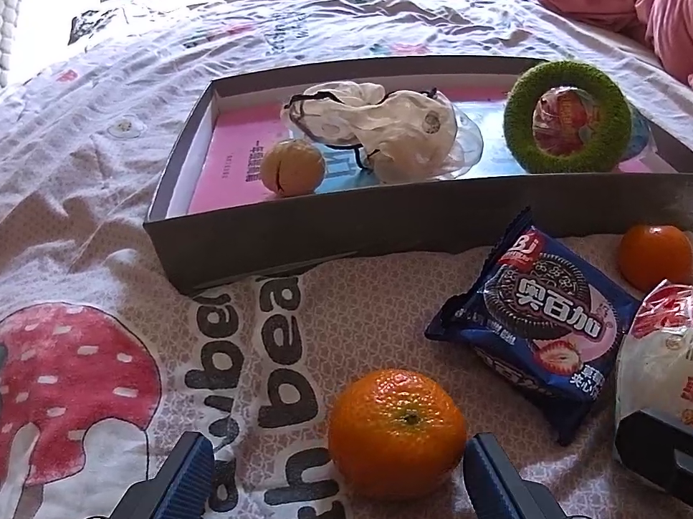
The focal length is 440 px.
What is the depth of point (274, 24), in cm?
52.4
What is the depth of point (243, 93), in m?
0.322
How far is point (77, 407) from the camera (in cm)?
13.4
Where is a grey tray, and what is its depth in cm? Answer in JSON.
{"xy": [350, 222], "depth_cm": 17.2}
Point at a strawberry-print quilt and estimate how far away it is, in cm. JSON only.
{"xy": [64, 375], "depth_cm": 14.1}
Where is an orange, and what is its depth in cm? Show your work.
Location: (397, 434)
Opposite edges: (328, 435), (467, 435)
Size in pixels = 467 - 328 = 139 px
Physical size: about 3.8 cm
Distance from the camera = focal length * physical size / size in pixels = 440 * 3.8 / 139 = 12.0 cm
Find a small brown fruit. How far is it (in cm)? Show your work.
Location: (292, 166)
Opposite edges: (260, 168), (325, 168)
Size in pixels = 325 - 260 = 65 px
Physical size: about 3.2 cm
Distance from the camera = focal length * physical size / size in pixels = 440 * 3.2 / 65 = 21.7 cm
